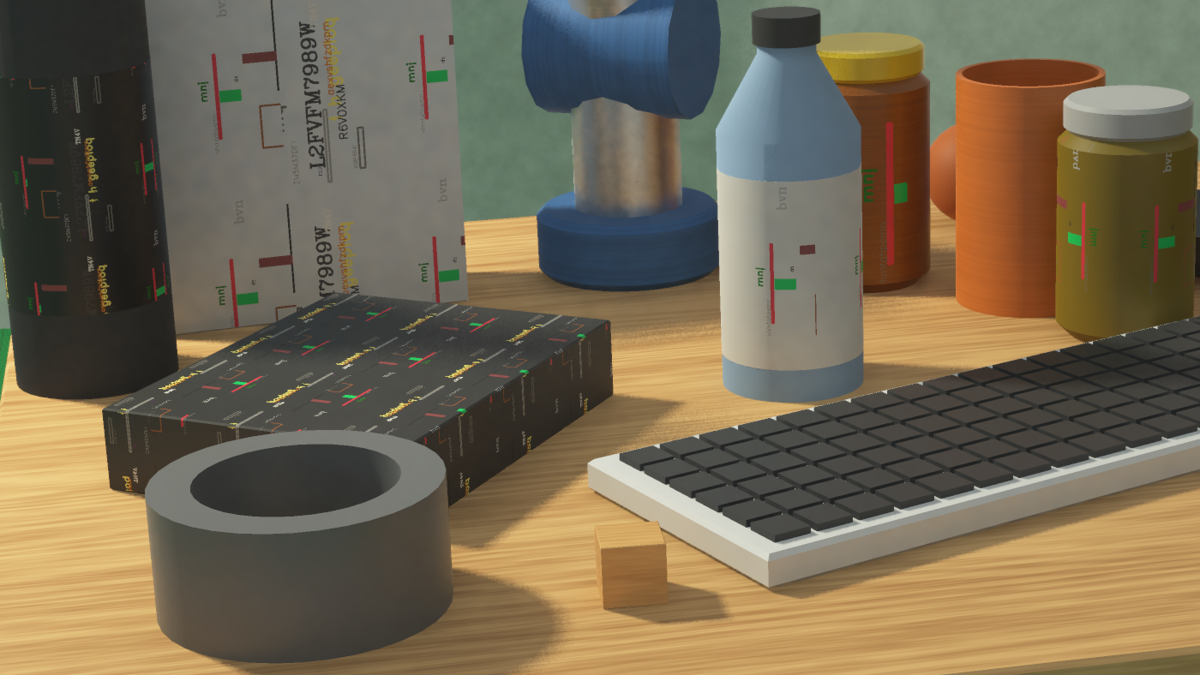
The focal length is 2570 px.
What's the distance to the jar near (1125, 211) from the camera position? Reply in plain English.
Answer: About 117.0 cm from the camera.
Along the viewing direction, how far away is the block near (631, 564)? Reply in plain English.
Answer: It's 91.9 cm away.
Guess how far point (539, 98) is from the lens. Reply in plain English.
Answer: Looks like 132.6 cm.
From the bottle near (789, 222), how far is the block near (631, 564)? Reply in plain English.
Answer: approx 24.5 cm
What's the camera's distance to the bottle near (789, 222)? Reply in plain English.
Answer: Roughly 111.3 cm from the viewpoint.
